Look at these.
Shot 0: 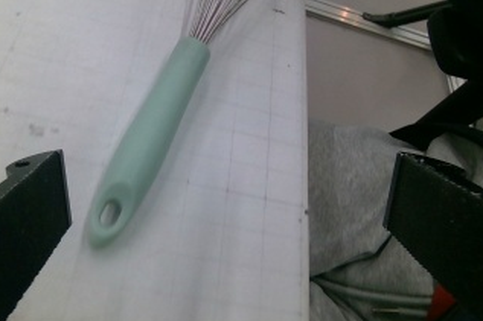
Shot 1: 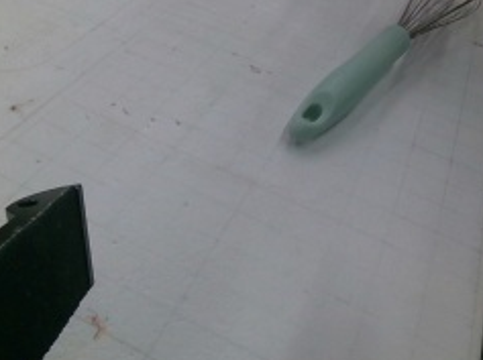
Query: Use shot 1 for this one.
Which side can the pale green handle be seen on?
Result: right
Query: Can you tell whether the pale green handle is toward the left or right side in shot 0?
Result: left
